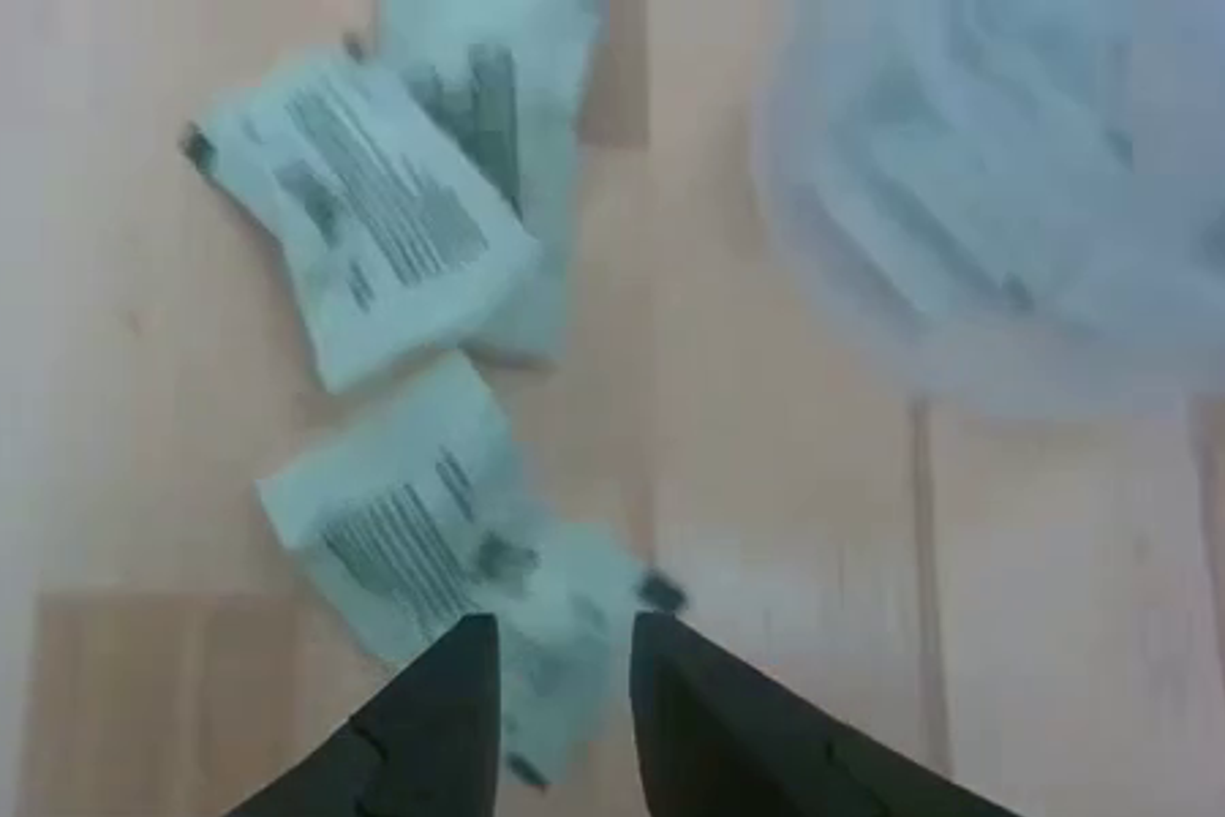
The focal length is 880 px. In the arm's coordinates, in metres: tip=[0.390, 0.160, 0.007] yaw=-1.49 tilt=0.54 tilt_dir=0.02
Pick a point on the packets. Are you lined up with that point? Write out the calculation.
Packets: pixel (398, 505)
Spot straight below the gripper: (551, 643)
Gap right in the image ≈ -0.023 m
Gap up in the image ≈ 0.019 m
Image right, in the arm's axes = (cos(yaw), sin(yaw)) = (cos(-1.49), sin(-1.49)) = (0.081, -0.997)
Image up, in the arm's axes = (-sin(yaw), cos(yaw)) = (0.997, 0.081)
Move = gap right × image right + gap up × image up = -0.023 × (0.081, -0.997) + 0.019 × (0.997, 0.081) = (0.017, 0.024) m
New position = tip + move = (0.390, 0.160) + (0.017, 0.024) = (0.407, 0.184) m
Length of the move = √(0.017² + 0.024²) = 0.029 m
Lined up (within 0.02 m)? 0.029 ≥ 0.02, so no
